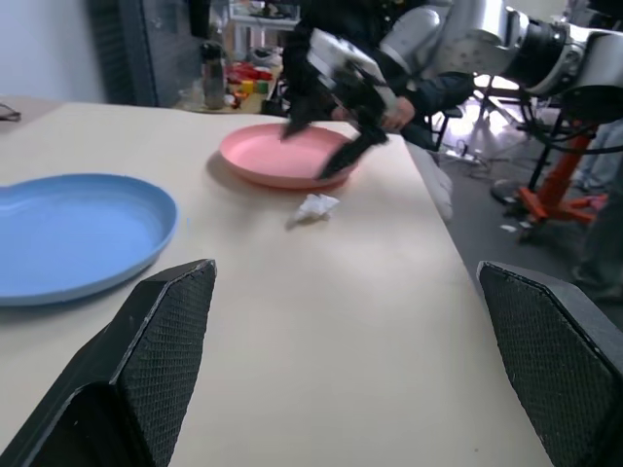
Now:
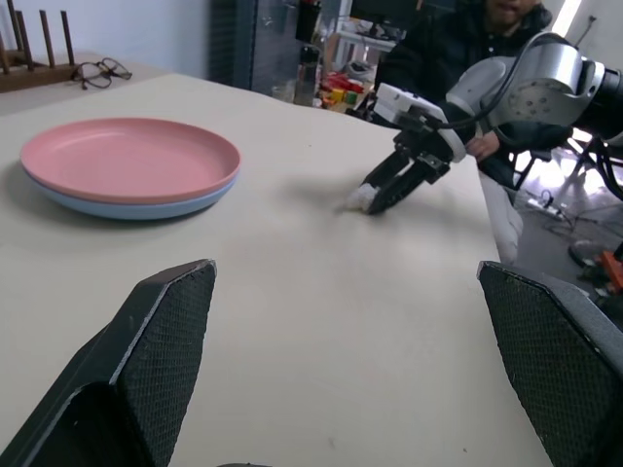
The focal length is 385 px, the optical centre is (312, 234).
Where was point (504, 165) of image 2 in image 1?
[423, 129]
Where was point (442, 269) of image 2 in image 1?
[402, 263]
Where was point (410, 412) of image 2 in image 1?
[413, 424]
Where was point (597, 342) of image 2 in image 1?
on the gripper
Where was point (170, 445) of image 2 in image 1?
on the gripper
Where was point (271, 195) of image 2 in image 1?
[216, 225]
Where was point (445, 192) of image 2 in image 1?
[383, 179]
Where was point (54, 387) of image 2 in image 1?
on the gripper
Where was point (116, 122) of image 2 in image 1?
[21, 180]
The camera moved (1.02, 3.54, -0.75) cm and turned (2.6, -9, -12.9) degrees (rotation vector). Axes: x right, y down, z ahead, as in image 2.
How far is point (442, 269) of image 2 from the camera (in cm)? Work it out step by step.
In image 1: (402, 263)
Lens distortion: small
With the camera's turn undone = (402, 263) rotated by (-2.6, 9, 12.9) degrees = (458, 310)
Disparity in y = 310 − 269 = 41 px
Pixels from centre = 310 − 234 = 76 px
Depth = (focal length × move down − pixels from centre × move ahead) ÷ disparity = (385 × 3.54 − 76 × (-0.75)) ÷ 41 = (1362.9 − (-57)) ÷ 41 = 1419.9 ÷ 41 = 34.6 cm
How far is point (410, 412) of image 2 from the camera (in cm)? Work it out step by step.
In image 1: (413, 424)
Lens distortion: small
With the camera's turn undone = (413, 424) rotated by (-2.6, 9, 12.9) degrees = (432, 482)
Disparity in y = 482 − 412 = 70 px
Pixels from centre = 482 − 234 = 248 px
Depth = (focal length × move down − pixels from centre × move ahead) ÷ disparity = (385 × 3.54 − 248 × (-0.75)) ÷ 70 = (1362.9 − (-186)) ÷ 70 = 1548.9 ÷ 70 = 22.1 cm
